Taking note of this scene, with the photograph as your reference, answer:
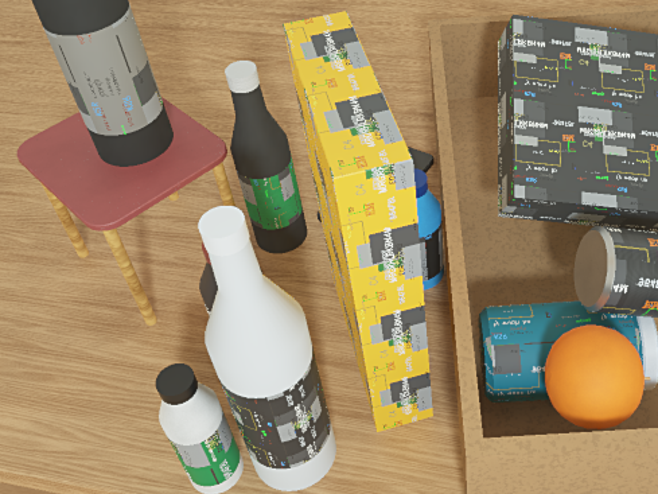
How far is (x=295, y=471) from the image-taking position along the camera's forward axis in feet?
2.327

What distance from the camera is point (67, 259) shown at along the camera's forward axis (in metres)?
0.969

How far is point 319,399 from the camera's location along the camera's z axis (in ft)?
2.218

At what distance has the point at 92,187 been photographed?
2.626 ft

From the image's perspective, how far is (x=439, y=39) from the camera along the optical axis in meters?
0.972

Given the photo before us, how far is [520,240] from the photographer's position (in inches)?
35.03

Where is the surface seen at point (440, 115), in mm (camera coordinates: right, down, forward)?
(122, -145, 872)

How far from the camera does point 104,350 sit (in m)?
0.870

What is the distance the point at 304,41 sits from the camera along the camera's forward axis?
2.103ft

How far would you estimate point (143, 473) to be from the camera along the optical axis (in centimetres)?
76.7
